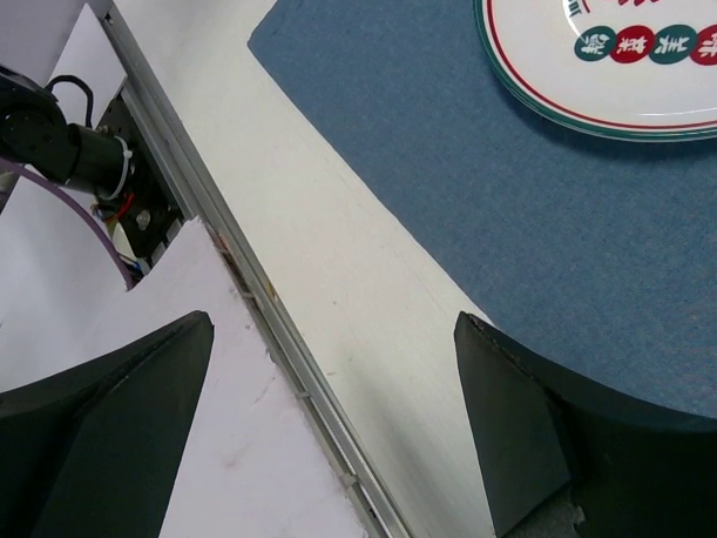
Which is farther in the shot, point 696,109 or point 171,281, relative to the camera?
point 171,281

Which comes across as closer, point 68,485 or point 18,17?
point 68,485

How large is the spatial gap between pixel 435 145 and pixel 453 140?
0.037ft

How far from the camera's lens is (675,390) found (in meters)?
0.195

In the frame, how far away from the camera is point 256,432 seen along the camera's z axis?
1.075 ft

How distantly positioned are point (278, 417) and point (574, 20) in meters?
0.296

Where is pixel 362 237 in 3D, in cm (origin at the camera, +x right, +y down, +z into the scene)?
(0.2, -2.0, 30.1)

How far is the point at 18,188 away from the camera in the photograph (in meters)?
0.680

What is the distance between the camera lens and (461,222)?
10.28 inches

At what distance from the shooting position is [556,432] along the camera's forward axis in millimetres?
78

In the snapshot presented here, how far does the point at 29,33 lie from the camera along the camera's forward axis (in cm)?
60.0

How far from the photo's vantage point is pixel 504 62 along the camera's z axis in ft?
0.784

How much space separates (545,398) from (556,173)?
0.181 meters

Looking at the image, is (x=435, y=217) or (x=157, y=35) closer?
(x=435, y=217)

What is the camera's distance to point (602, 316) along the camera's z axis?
21.5cm

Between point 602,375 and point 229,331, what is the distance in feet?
0.848

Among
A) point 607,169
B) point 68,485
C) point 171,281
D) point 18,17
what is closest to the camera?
point 68,485

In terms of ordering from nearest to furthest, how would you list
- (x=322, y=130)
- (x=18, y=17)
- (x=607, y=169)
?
1. (x=607, y=169)
2. (x=322, y=130)
3. (x=18, y=17)

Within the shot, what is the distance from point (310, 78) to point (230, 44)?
11.9 cm

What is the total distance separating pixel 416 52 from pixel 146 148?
1.006 ft

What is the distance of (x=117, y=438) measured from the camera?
0.089 meters

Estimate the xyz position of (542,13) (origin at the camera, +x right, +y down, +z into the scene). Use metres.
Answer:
(0.099, -0.137, 0.245)

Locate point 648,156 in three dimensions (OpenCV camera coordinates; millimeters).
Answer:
(134, -52, 212)
